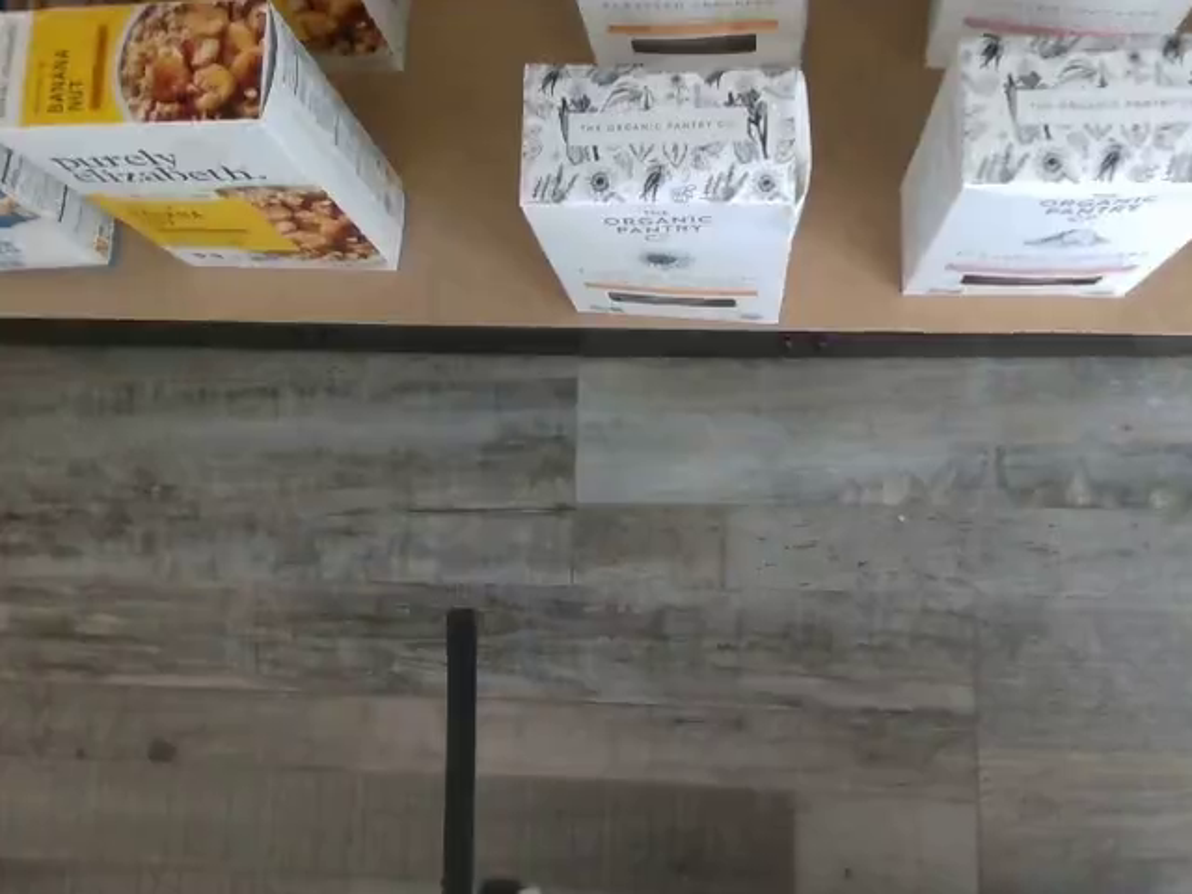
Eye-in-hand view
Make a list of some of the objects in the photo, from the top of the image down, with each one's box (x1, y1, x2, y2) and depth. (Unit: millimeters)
1. yellow white granola box: [0, 0, 404, 270], 492 mm
2. white cracker box: [901, 35, 1192, 298], 465 mm
3. white cracker box: [522, 65, 812, 322], 479 mm

